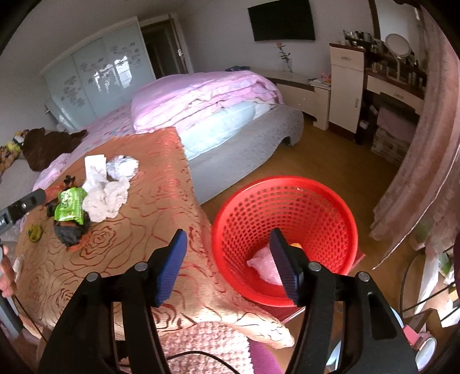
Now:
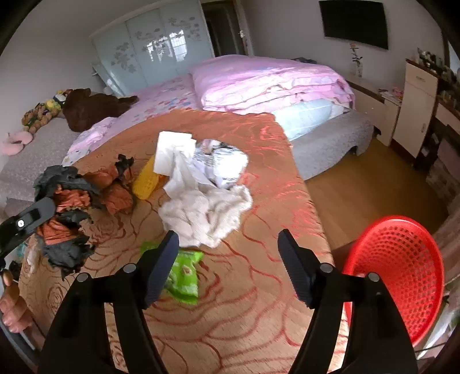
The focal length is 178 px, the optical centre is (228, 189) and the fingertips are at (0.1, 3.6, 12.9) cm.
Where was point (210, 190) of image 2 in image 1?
[106, 185]
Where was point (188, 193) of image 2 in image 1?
[92, 190]
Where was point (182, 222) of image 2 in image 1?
[92, 207]
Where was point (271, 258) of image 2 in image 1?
[142, 215]
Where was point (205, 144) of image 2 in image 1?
[116, 159]
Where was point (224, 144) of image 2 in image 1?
[125, 156]
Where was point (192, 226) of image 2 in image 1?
[97, 208]
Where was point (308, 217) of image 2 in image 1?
[168, 188]
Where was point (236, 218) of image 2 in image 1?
[120, 196]
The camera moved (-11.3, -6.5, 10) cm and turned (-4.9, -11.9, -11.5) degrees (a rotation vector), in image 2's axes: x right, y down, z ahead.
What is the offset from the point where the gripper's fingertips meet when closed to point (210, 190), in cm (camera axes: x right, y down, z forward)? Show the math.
Same point in image 1: (106, 185)
Lens distortion: too large to triangulate
Depth ≈ 16.6 cm
Right of the camera = (x - centre x) * depth / focal length = (210 - 228) * 16.6 / 178 = -1.7 cm
Down from the camera = (y - centre y) * depth / focal length = (190 - 189) * 16.6 / 178 = 0.1 cm
Offset = (right, down, depth) - fingertips = (-1.7, 0.1, 16.6) - (0.1, 3.6, 12.9) = (-1.8, -3.5, 3.7) cm
Would closing now pinch that exact spot? no
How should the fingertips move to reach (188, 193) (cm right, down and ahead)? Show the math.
Same point in image 1: (92, 190)
Lens distortion: too large to triangulate
Depth ≈ 15.2 cm
Right of the camera = (x - centre x) * depth / focal length = (188 - 228) * 15.2 / 178 = -3.4 cm
Down from the camera = (y - centre y) * depth / focal length = (193 - 189) * 15.2 / 178 = 0.3 cm
Offset = (right, down, depth) - fingertips = (-3.4, 0.3, 15.2) - (0.1, 3.6, 12.9) = (-3.5, -3.3, 2.3) cm
Would closing now pinch that exact spot? no
